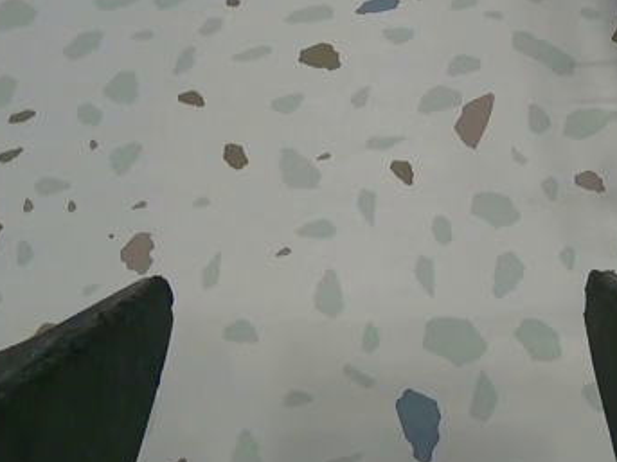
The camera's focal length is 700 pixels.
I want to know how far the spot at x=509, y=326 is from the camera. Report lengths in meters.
0.218 m
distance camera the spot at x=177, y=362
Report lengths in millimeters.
236 mm
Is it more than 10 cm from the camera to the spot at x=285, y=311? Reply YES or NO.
YES
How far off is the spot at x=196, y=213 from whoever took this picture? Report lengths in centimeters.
26.5 cm
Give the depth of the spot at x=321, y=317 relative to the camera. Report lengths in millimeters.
233 mm
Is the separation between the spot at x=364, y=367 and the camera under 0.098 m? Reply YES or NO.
NO
